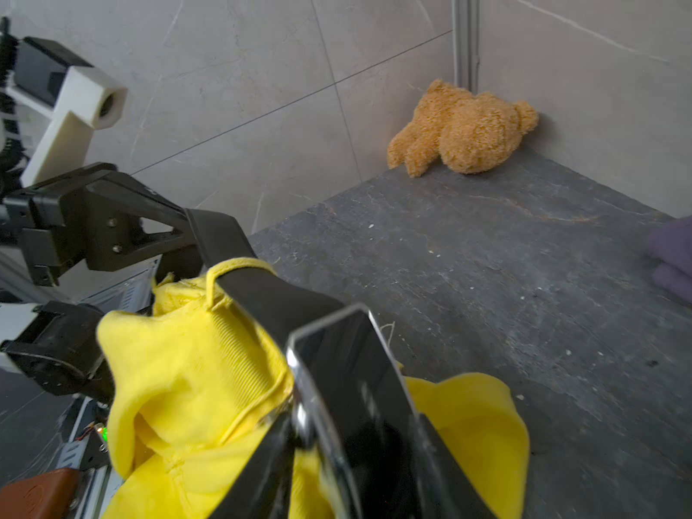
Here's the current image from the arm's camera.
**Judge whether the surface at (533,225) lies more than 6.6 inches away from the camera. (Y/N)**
Y

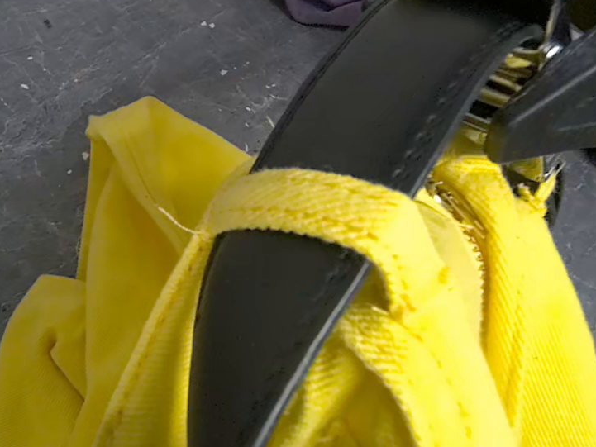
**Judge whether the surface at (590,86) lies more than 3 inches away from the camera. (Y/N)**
Y

